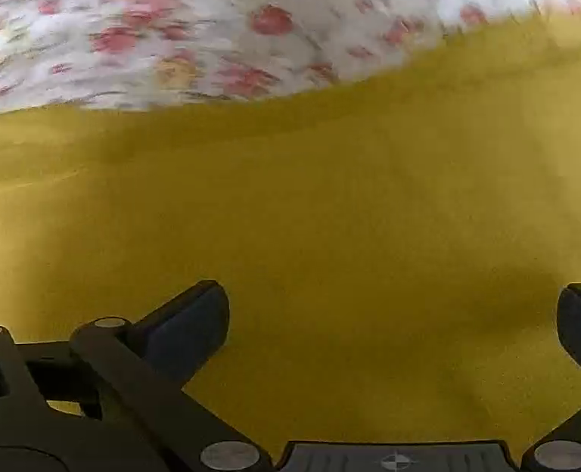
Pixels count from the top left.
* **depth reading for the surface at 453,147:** 20.4 cm
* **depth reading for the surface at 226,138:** 20.9 cm
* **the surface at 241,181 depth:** 19.3 cm
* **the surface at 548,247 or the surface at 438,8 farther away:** The surface at 438,8
